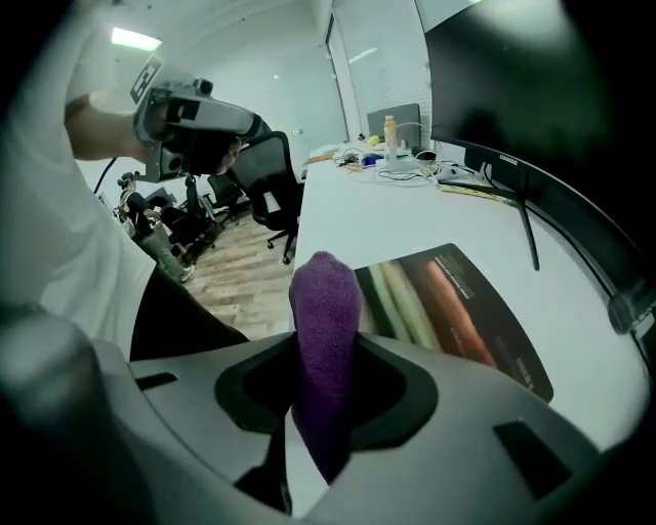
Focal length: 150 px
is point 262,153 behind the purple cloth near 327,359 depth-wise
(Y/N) Y.
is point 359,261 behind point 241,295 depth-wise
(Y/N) N.
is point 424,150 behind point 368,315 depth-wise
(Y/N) Y.
